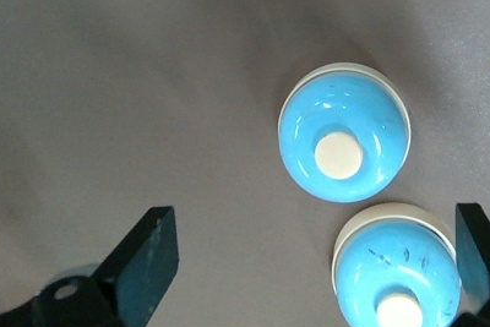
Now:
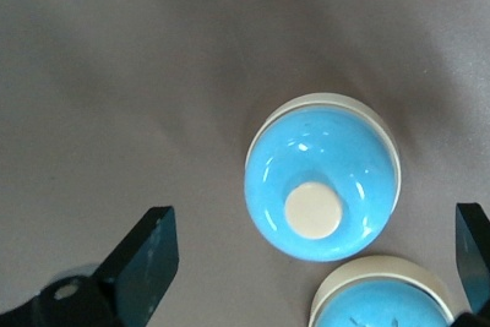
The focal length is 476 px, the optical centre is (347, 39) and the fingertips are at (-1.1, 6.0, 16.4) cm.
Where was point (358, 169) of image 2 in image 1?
[375, 123]
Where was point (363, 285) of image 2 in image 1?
[379, 225]
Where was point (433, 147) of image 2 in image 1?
[437, 108]
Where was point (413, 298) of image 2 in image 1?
[421, 234]
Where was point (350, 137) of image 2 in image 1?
[368, 98]
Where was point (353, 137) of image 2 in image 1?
[370, 98]
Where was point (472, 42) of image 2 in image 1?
[471, 17]
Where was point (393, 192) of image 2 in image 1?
[405, 145]
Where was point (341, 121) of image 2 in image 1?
[360, 84]
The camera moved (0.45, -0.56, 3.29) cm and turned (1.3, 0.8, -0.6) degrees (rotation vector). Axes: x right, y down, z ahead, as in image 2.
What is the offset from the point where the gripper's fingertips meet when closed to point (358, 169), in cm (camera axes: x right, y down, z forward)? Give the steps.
Match in image 1: (375, 123)
Lens distortion: small
Without the rotation = (375, 123) rotated by (-1.3, -0.8, 0.6) degrees = (368, 134)
Shift in y = 134 - 169 = -35 px
Pixels from centre = 134 - 39 = 95 px
Depth = (focal length * move down - pixels from centre * move ahead) / shift = (476 * (-0.56) - 95 * 3.29) / (-35) = (-266.56 - 312.55) / (-35) = -579.11 / (-35) = 16.5 cm
Right of the camera = (x - centre x) * depth / focal length = (358 - 347) * 16.5 / 476 = 0.4 cm
Down from the camera = (y - centre y) * depth / focal length = (169 - 39) * 16.5 / 476 = 4.5 cm
From the fingertips = (right, down, depth) - fingertips = (0.4, 4.5, 16.5) - (-1.1, 6.0, 16.4) = (1.5, -1.5, 0.1) cm
Between the fingers? maybe
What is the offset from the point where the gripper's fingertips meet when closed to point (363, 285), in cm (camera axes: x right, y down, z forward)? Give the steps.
Match in image 1: (379, 225)
Lens distortion: small
Without the rotation = (379, 225) rotated by (-1.3, -0.8, 0.6) degrees = (371, 238)
Shift in y = 238 - 285 = -47 px
Pixels from centre = 238 - 39 = 199 px
Depth = (focal length * move down - pixels from centre * move ahead) / shift = (476 * (-0.56) - 199 * 3.29) / (-47) = (-266.56 - 654.71) / (-47) = -921.27 / (-47) = 19.6 cm
Right of the camera = (x - centre x) * depth / focal length = (363 - 347) * 19.6 / 476 = 0.7 cm
Down from the camera = (y - centre y) * depth / focal length = (285 - 39) * 19.6 / 476 = 10.1 cm
From the fingertips = (right, down, depth) - fingertips = (0.7, 10.1, 19.6) - (-1.1, 6.0, 16.4) = (1.8, 4.1, 3.2) cm
Between the fingers? no
